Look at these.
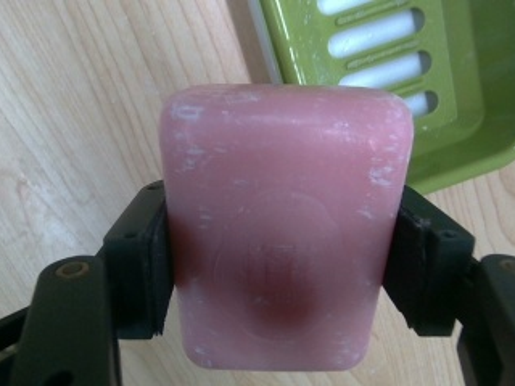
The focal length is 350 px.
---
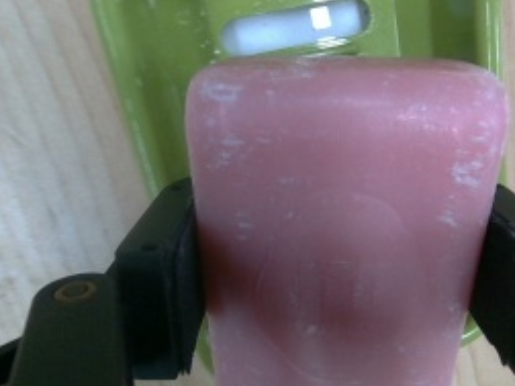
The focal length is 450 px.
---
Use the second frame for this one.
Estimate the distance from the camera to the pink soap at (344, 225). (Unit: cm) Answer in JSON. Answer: {"value_cm": 6.9}
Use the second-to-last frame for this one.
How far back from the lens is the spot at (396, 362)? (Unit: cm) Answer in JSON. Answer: {"value_cm": 19.8}
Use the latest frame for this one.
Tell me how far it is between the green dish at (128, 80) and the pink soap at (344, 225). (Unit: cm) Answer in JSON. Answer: {"value_cm": 6.2}
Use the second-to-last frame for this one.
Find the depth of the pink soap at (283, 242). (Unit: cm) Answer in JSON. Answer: {"value_cm": 7.3}
